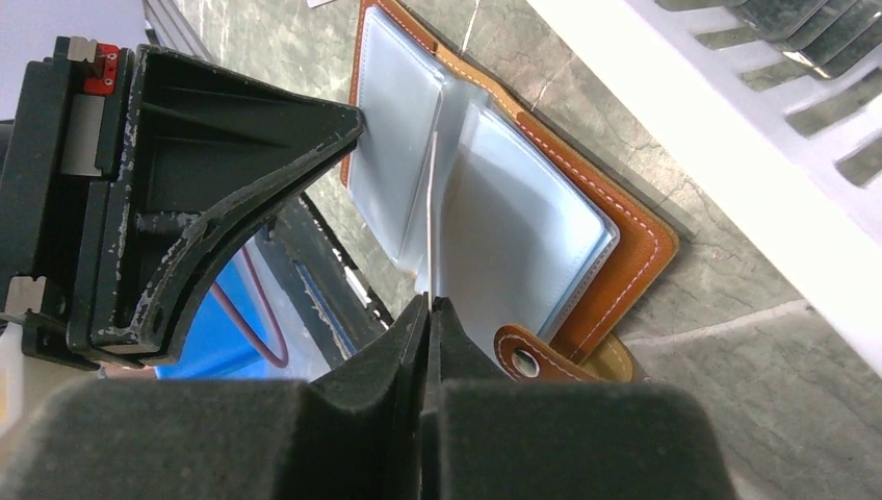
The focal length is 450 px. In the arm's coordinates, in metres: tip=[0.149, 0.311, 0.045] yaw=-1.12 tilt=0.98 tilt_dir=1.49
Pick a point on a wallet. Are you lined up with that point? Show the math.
Wallet: pixel (552, 249)
Going straight down, the gripper lands at: (480, 284)
Gap right in the image ≈ 0.029 m
Gap up in the image ≈ 0.023 m
Image right, in the arm's axes = (cos(yaw), sin(yaw)) = (cos(-1.12), sin(-1.12)) = (0.436, -0.900)
Image up, in the arm's axes = (-sin(yaw), cos(yaw)) = (0.900, 0.436)
Move = gap right * image right + gap up * image up = 0.029 * (0.436, -0.900) + 0.023 * (0.900, 0.436) = (0.033, -0.016) m
New position = tip + move = (0.149, 0.311) + (0.033, -0.016) = (0.182, 0.295) m
Length of the move = sqrt(0.033^2 + (-0.016)^2) = 0.037 m
Lined up (within 0.02 m)? 0.037 >= 0.02, so no
